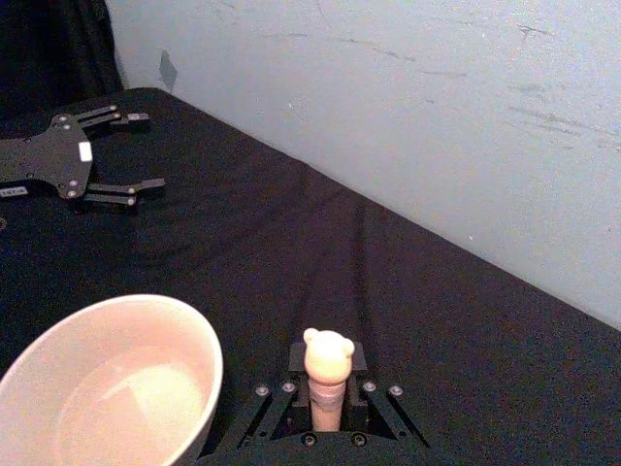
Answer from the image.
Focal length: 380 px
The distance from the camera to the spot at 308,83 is 48.9 cm.
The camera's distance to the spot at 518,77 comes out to 31.7 cm.
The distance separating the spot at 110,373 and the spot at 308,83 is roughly 39.0 cm.
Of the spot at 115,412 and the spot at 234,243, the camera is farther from the spot at 234,243.
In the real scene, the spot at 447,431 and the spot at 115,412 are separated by 24.0 cm, point to point.
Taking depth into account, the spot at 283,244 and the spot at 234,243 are 5.5 cm apart.
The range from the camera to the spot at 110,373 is 28.3 cm.
